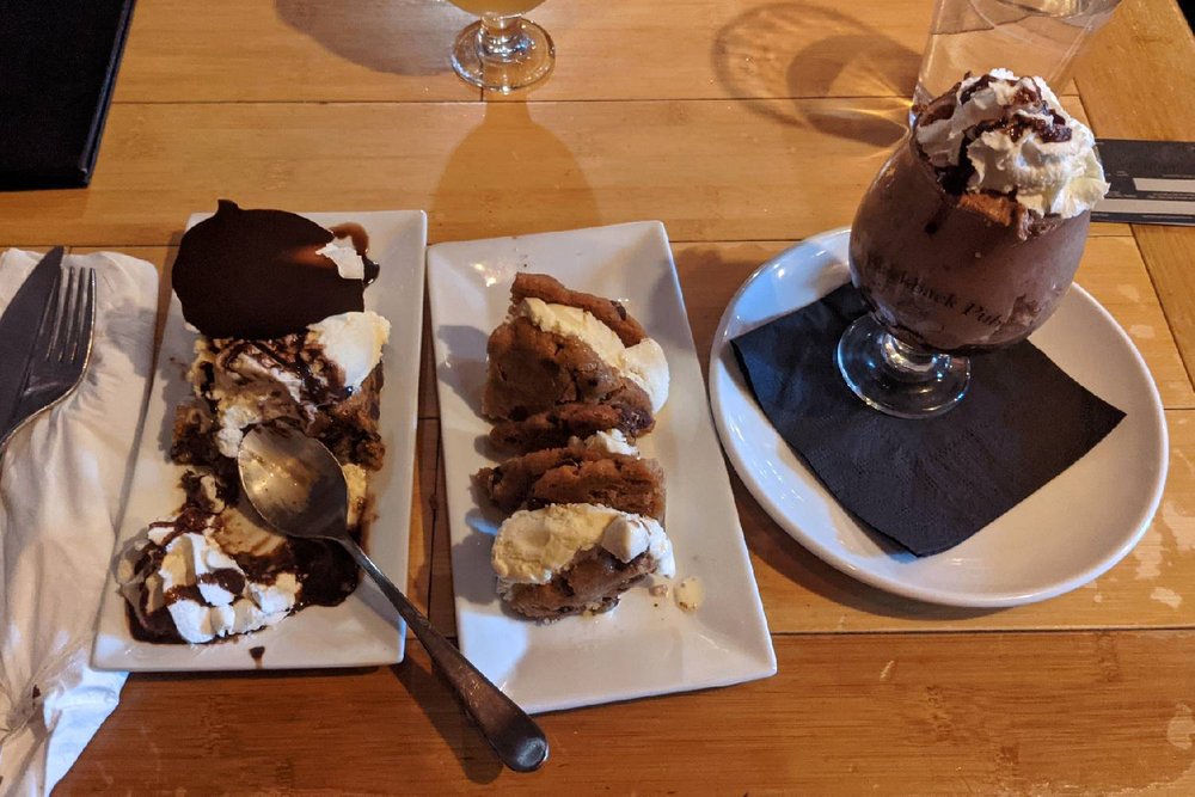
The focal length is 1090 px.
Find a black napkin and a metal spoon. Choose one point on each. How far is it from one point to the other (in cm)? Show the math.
Black napkin: at (919, 454), depth ≈ 49.7 cm
Metal spoon: at (320, 513), depth ≈ 46.9 cm
Offset in the image plane ≈ 26.8 cm
Depth offset = 49.7 - 46.9 = 2.8 cm
Total distance = √(offset in the image plane² + depth offset²) = √(26.8² + 2.8²) = 26.9 cm
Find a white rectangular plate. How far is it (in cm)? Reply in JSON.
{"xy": [679, 448], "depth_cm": 49.6}
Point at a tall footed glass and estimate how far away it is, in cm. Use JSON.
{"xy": [944, 284], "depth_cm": 44.4}
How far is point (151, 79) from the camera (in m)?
0.642
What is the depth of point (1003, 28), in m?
0.619
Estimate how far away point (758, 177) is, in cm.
61.4
